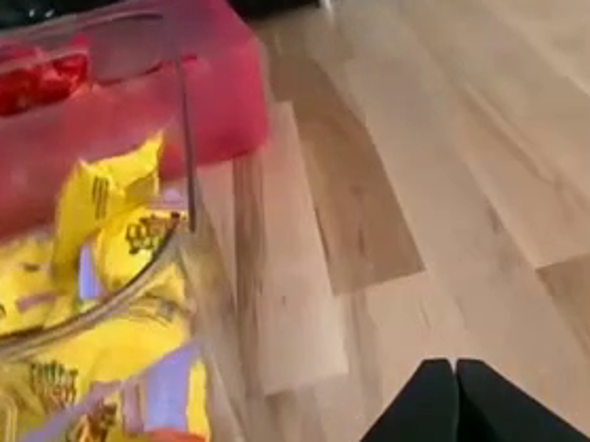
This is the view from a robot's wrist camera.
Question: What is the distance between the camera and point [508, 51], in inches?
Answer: 19.1

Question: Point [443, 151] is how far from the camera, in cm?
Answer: 39.2

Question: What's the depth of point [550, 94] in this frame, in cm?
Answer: 41.8

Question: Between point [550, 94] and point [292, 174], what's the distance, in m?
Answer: 0.169

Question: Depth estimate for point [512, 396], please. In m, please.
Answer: 0.086

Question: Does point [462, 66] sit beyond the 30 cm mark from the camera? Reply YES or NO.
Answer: YES

